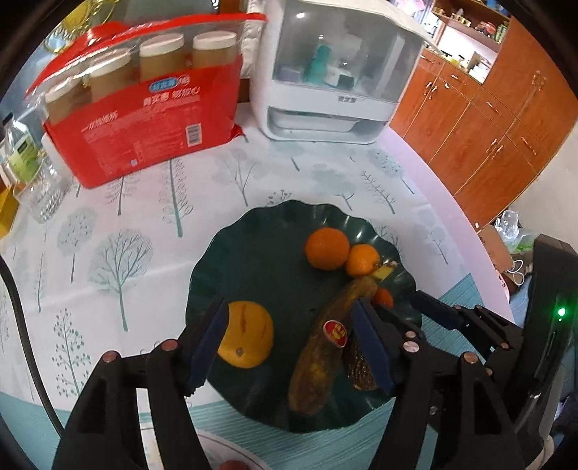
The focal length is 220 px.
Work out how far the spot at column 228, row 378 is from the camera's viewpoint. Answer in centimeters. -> Depth: 16.0 centimeters.
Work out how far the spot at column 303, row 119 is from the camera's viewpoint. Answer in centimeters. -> Depth: 32.8 centimeters.
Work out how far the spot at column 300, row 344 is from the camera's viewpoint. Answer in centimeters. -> Depth: 19.8 centimeters.
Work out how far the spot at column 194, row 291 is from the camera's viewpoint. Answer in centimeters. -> Depth: 18.8 centimeters.
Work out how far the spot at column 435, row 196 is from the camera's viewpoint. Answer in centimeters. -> Depth: 36.9 centimeters.
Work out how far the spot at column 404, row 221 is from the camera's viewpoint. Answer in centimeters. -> Depth: 31.3 centimeters.
